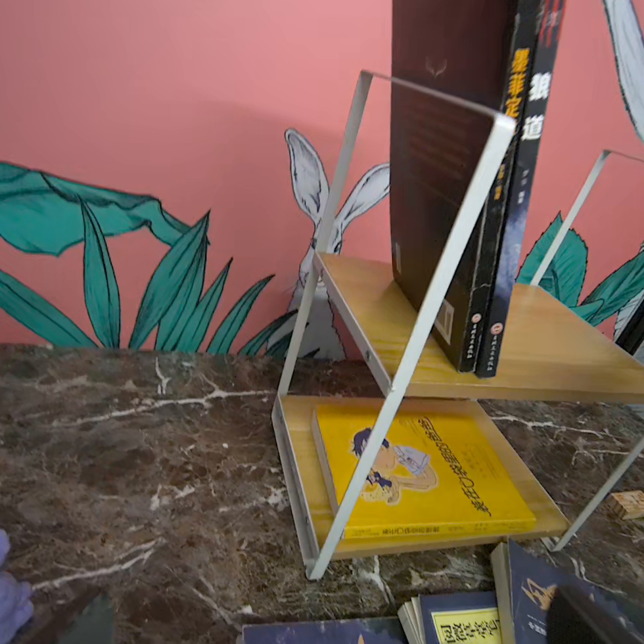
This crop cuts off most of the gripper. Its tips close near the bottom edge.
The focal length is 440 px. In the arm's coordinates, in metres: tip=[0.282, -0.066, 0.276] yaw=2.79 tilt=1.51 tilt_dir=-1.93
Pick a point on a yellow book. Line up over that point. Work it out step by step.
Yellow book: pixel (437, 482)
Going straight down, the gripper lands: below the picture
Error right in the picture: about 0.175 m
Error up in the picture: about 0.277 m
Picture right, in the arm's axes = (cos(yaw), sin(yaw)) = (cos(2.79), sin(2.79)) = (-0.939, 0.344)
Picture up, in the arm's axes = (-sin(yaw), cos(yaw)) = (-0.344, -0.939)
Move = error right * picture right + error up * picture up = 0.175 * (-0.939, 0.344) + 0.277 * (-0.344, -0.939) = (-0.260, -0.200) m
New position = tip + move = (0.282, -0.066) + (-0.260, -0.200) = (0.022, -0.266) m
Distance to move = sqrt((-0.260)^2 + (-0.200)^2) = 0.328 m
Lined up already (within 0.02 m)? 0.328 >= 0.02, so no
